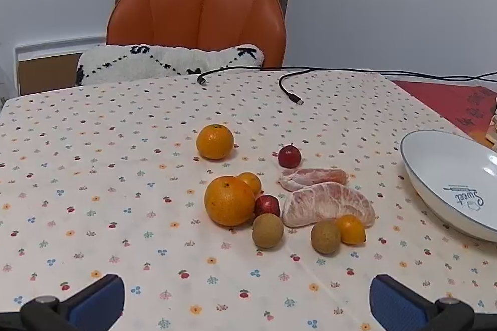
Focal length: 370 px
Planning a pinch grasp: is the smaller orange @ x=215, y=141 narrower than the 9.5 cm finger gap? yes
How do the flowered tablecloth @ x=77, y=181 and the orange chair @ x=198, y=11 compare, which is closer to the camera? the flowered tablecloth
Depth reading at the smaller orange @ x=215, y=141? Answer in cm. 38.0 cm
